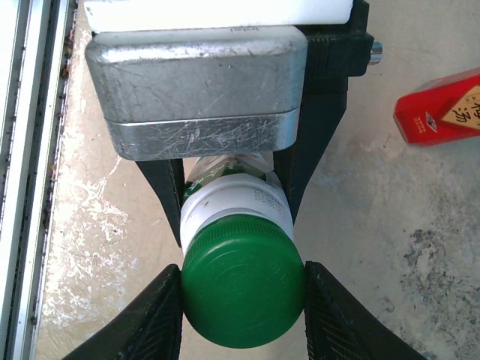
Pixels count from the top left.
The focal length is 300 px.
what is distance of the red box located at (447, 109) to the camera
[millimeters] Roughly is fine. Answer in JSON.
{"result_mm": 267}
